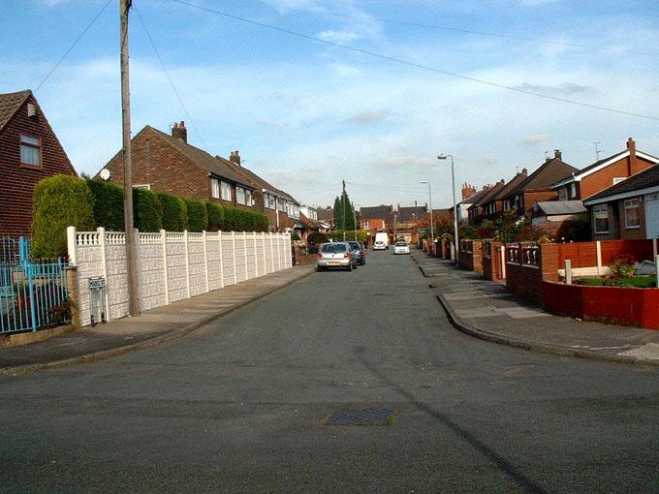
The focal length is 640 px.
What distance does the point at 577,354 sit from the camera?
400 inches

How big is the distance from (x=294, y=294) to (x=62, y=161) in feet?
32.9

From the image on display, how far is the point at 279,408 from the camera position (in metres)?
7.47

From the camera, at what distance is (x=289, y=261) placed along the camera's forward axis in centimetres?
4334

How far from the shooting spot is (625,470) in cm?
505

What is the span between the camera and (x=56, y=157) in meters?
23.5

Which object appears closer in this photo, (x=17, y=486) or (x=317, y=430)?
(x=17, y=486)

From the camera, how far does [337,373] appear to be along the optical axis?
9.59 meters

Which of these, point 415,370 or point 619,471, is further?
point 415,370

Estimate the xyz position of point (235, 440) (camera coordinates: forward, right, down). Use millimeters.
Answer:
(6180, -919, 1881)

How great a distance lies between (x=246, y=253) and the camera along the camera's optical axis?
100 ft

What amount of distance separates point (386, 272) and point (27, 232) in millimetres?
20417

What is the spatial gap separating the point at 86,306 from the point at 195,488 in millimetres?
10642

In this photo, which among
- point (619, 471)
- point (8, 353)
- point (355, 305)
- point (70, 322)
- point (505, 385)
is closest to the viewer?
point (619, 471)

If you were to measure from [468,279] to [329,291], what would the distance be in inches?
239

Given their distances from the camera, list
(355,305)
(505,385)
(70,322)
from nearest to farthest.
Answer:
(505,385)
(70,322)
(355,305)

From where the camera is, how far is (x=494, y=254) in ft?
81.0

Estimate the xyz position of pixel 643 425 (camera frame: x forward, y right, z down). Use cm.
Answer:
(627, 310, 176)

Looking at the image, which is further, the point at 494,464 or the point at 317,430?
the point at 317,430

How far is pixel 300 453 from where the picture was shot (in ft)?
18.7

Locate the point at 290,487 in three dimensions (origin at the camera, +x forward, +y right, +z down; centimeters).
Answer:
(485, -30, 184)

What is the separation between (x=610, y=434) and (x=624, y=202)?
2523 centimetres

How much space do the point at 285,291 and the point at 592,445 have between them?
20.5m
